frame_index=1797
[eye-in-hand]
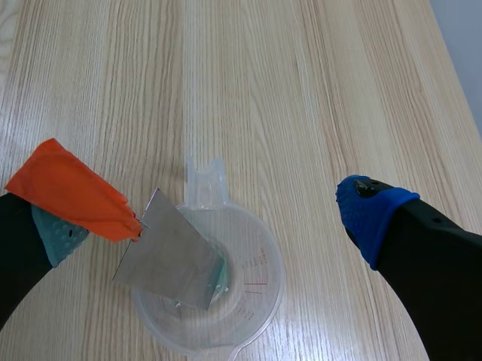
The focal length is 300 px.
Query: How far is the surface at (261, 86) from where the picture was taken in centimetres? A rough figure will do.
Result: 35 cm
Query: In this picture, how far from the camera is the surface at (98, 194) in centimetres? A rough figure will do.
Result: 9 cm
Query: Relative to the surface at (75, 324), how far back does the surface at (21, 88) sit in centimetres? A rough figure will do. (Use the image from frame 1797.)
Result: 6 cm
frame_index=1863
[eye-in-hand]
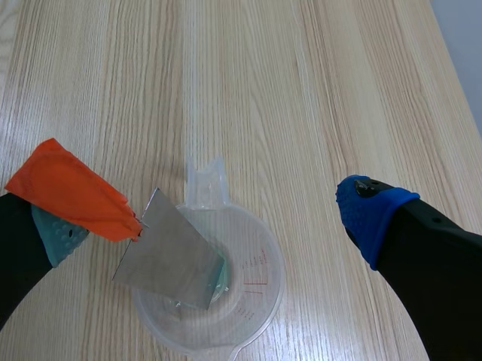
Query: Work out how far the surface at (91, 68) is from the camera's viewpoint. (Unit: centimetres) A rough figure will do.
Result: 31 cm
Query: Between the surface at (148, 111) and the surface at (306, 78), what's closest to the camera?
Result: the surface at (148, 111)
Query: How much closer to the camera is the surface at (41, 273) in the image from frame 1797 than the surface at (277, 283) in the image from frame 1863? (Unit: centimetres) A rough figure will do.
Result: 10 cm
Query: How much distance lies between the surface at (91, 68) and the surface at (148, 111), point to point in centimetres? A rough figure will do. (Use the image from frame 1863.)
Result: 8 cm
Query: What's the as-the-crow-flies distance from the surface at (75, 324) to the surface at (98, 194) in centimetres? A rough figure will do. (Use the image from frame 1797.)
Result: 20 cm
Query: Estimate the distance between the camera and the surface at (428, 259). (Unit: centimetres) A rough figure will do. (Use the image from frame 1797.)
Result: 7 cm
